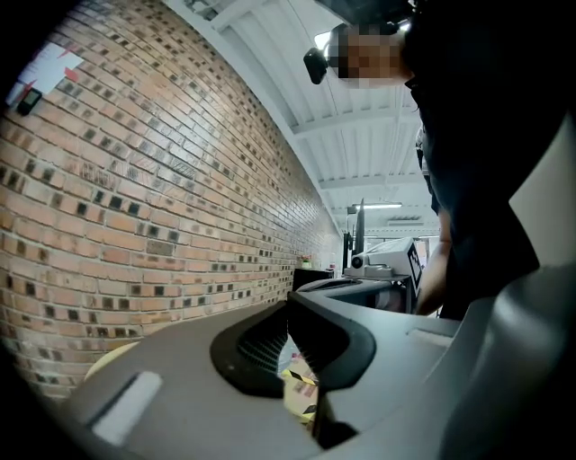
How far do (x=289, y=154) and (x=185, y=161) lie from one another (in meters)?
1.290

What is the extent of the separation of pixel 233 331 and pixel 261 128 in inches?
54.36

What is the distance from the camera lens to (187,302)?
52.0 cm

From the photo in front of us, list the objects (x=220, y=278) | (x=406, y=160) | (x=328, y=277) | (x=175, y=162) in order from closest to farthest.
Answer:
(x=175, y=162) < (x=220, y=278) < (x=328, y=277) < (x=406, y=160)

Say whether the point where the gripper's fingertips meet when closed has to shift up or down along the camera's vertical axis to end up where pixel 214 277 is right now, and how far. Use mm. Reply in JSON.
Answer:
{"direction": "down", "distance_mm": 219}

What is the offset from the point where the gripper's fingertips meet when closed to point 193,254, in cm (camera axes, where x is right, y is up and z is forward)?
(-46.6, -7.5, 46.9)

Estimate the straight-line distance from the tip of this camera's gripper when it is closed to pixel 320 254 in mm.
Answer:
2950

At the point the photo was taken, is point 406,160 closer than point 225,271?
No

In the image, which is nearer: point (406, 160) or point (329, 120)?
point (329, 120)

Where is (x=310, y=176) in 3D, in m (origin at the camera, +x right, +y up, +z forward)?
(0.383, 0.911, 2.275)

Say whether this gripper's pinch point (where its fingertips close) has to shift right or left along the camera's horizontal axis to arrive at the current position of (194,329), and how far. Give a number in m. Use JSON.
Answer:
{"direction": "left", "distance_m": 0.060}

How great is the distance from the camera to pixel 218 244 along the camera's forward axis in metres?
0.712

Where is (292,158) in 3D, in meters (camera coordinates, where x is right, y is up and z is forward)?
(0.050, 0.897, 1.626)

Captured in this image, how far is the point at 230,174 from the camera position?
786 millimetres

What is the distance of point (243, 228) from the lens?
89.4cm

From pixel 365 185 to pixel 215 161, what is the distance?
3089 mm

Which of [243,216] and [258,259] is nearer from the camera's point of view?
[243,216]

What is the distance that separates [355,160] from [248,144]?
2232 mm

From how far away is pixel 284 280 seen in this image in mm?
1419

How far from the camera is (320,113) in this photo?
1.493 metres

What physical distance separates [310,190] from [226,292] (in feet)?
6.715

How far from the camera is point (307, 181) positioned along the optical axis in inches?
84.71

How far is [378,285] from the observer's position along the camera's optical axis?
4.66 inches

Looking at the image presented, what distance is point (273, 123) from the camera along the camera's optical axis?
1212 mm

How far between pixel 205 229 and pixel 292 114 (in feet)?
6.236

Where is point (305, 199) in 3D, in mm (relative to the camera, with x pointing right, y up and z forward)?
(266, 452, 2042)

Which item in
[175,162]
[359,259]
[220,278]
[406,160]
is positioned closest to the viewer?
[359,259]
